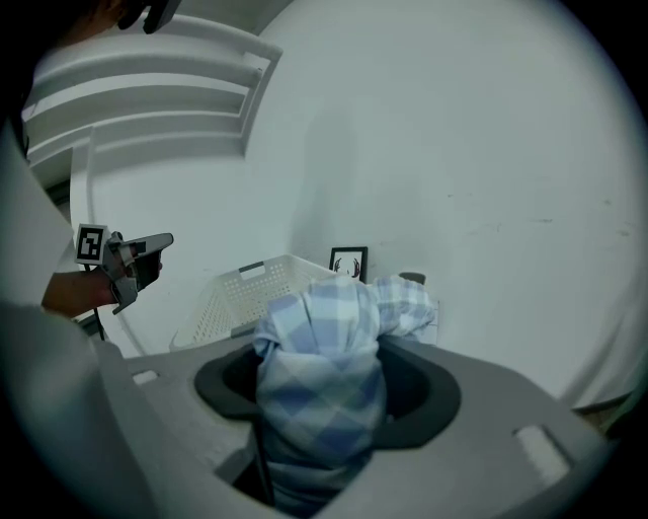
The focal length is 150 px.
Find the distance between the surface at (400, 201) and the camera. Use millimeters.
425 millimeters.

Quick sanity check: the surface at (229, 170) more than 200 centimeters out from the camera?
Nope.

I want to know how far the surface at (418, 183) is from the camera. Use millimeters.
375 millimeters.

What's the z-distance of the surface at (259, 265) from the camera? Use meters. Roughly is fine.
0.48 meters.

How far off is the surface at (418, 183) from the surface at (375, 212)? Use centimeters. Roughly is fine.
16 centimeters.

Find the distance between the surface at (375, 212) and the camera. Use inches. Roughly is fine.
19 inches.

